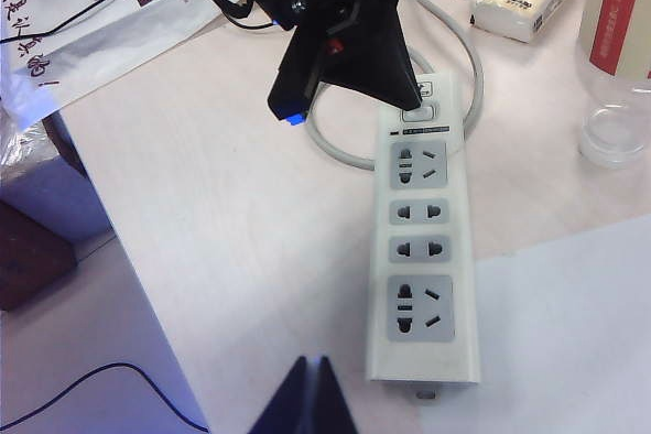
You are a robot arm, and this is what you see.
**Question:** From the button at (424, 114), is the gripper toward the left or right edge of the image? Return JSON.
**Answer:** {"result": "left"}

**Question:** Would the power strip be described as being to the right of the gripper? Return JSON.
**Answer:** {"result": true}

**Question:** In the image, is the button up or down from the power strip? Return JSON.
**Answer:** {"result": "up"}

